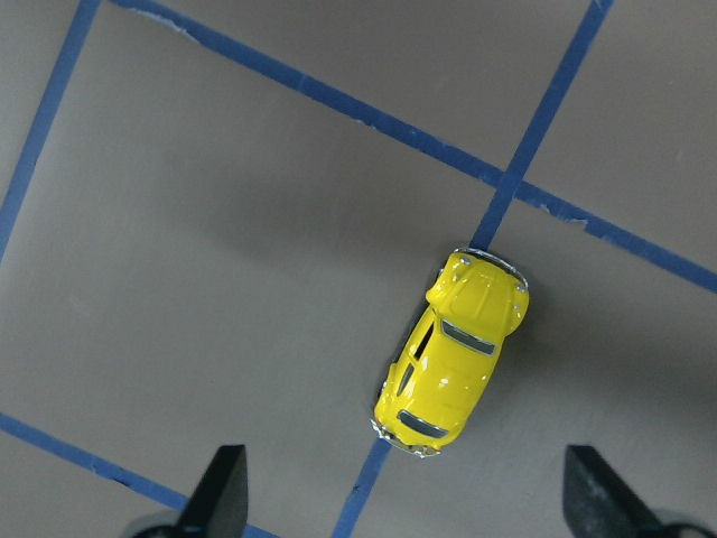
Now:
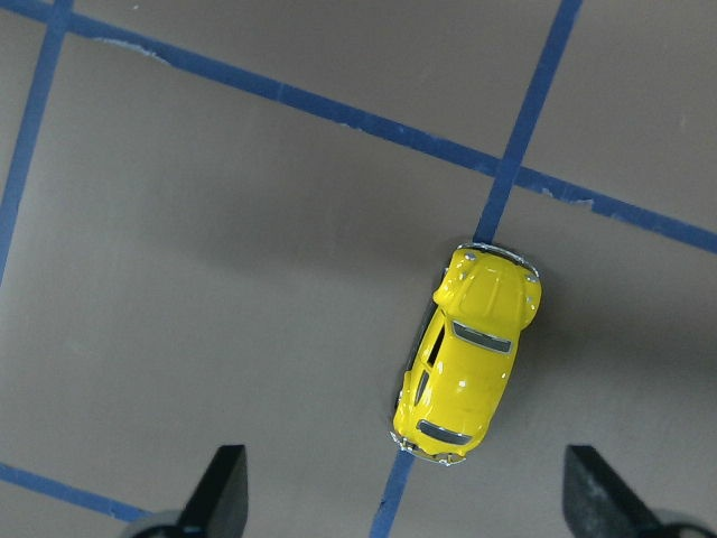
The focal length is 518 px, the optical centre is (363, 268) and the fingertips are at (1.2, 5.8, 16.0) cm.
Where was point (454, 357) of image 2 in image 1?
[439, 354]
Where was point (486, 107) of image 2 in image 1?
[496, 120]
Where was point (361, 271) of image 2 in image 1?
[359, 263]
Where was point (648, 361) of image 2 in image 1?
[623, 380]
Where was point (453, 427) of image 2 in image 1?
[431, 420]
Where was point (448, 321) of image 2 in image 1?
[438, 319]
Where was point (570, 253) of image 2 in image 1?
[560, 269]
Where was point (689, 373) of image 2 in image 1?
[661, 396]
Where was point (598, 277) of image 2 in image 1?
[584, 294]
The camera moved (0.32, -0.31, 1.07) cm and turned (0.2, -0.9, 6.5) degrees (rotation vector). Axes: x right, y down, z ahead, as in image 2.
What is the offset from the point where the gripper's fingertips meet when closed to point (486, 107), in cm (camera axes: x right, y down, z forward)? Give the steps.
Match in image 1: (496, 120)
Lens distortion: small
With the camera's turn undone = (496, 120) rotated by (-0.2, 0.9, -6.5) degrees = (487, 107)
Disparity in x = 487 - 486 = 1 px, too small to triangulate
Depth ≈ 25.2 cm
Right of the camera = (x - centre x) × depth / focal length = (486 - 363) × 25.2 / 518 = 6.0 cm
Down from the camera = (y - centre y) × depth / focal length = (107 - 268) × 25.2 / 518 = -7.8 cm
From the fingertips = (right, down, depth) - fingertips = (6.0, -7.8, 25.2) - (1.2, 5.8, 16.0) = (4.8, -13.6, 9.2) cm
If I closed now, would that point be between the fingertips? no
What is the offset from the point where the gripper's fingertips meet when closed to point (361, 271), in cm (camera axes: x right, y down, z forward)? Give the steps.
Match in image 1: (359, 263)
Lens distortion: small
With the camera's turn undone = (359, 263) rotated by (-0.2, 0.9, -6.5) degrees = (367, 265)
Disparity in x = 367 - 361 = 6 px, too small to triangulate
Depth ≈ 26.4 cm
Right of the camera = (x - centre x) × depth / focal length = (361 - 363) × 26.4 / 518 = -0.1 cm
Down from the camera = (y - centre y) × depth / focal length = (271 - 268) × 26.4 / 518 = 0.2 cm
From the fingertips = (right, down, depth) - fingertips = (-0.1, 0.2, 26.4) - (1.2, 5.8, 16.0) = (-1.3, -5.6, 10.4) cm
If I closed now, would that point be between the fingertips? no
